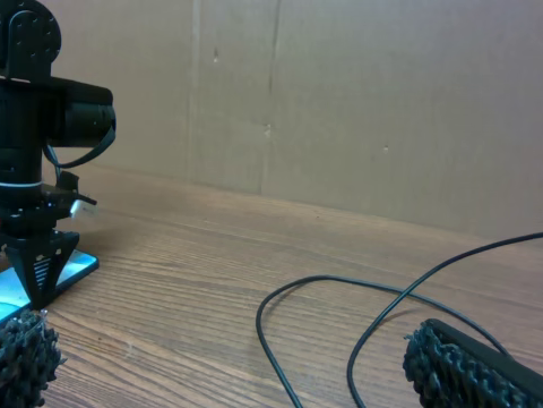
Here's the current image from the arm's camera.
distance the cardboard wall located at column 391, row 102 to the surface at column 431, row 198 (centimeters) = 16
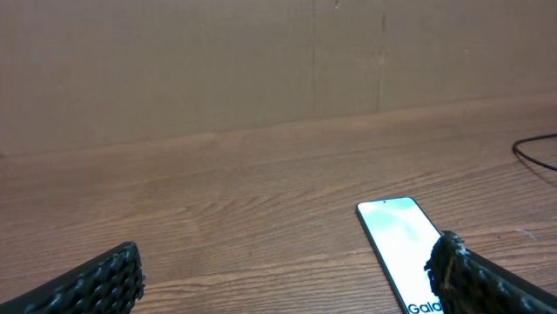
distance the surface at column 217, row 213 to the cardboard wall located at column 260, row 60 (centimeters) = 32
